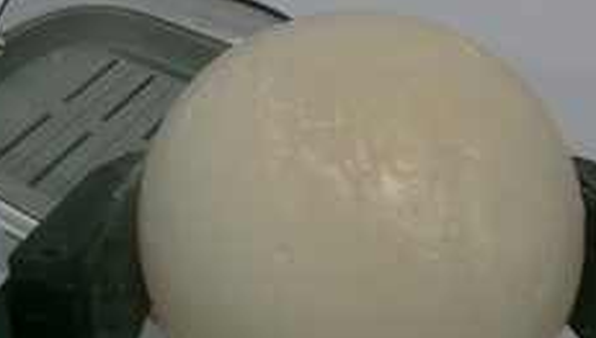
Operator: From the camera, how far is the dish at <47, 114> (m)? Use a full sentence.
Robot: The dish at <47, 114> lies at roughly 0.177 metres from the camera.
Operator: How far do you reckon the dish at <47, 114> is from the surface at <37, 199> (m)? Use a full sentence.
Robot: Taking depth into account, the dish at <47, 114> and the surface at <37, 199> are 0.040 metres apart.
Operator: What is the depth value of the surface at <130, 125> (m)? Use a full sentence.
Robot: Along the camera's viewing axis, the surface at <130, 125> is 0.175 metres out.
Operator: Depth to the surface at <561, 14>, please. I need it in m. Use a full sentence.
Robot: The estimated depth of the surface at <561, 14> from the camera is 0.221 metres.
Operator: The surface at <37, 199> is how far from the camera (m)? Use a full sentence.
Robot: The distance between the camera and the surface at <37, 199> comes out to 0.148 metres.
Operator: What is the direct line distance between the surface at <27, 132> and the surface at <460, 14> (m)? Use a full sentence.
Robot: The surface at <460, 14> lies at a distance from the surface at <27, 132> of about 0.167 metres.
